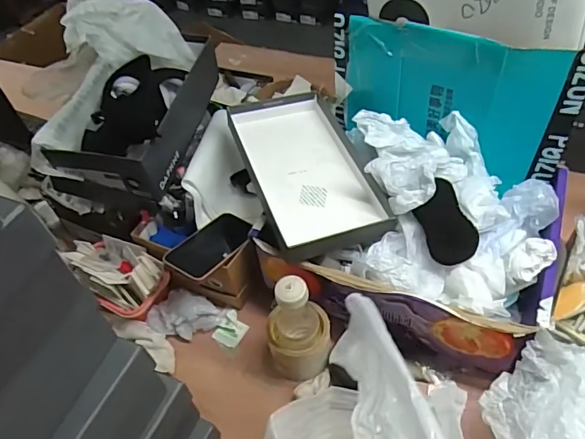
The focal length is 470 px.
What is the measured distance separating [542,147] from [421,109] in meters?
0.187

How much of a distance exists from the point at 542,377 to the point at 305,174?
0.428 metres

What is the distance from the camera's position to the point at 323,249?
65.7 centimetres

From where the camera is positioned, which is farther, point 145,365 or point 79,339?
point 145,365

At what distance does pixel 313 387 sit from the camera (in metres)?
0.658

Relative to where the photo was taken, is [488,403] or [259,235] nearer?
[488,403]

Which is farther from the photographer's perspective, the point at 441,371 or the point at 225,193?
the point at 225,193

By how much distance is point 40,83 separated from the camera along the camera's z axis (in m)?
0.840

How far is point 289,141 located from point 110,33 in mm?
344

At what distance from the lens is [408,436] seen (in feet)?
1.236

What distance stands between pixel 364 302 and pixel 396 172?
0.723ft

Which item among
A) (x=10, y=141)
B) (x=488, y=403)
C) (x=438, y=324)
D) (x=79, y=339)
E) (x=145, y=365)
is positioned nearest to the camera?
(x=79, y=339)

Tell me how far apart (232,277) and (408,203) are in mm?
285

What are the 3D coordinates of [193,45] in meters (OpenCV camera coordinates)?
(-0.177, -0.315, 0.856)

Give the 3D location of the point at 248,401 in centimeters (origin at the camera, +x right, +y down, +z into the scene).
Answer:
(-6.3, 26.1, 67.7)

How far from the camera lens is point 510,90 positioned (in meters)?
0.631

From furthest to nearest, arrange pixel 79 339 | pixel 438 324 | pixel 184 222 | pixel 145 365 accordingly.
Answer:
pixel 184 222
pixel 438 324
pixel 145 365
pixel 79 339

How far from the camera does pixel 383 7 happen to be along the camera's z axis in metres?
0.653

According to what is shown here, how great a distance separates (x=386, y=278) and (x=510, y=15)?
1.193ft

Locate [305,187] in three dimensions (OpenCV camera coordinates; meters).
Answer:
(0.021, -0.050, 0.724)

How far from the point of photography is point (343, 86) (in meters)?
0.778

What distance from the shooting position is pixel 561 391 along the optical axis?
20.45 inches

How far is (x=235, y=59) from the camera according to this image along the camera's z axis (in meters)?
1.312
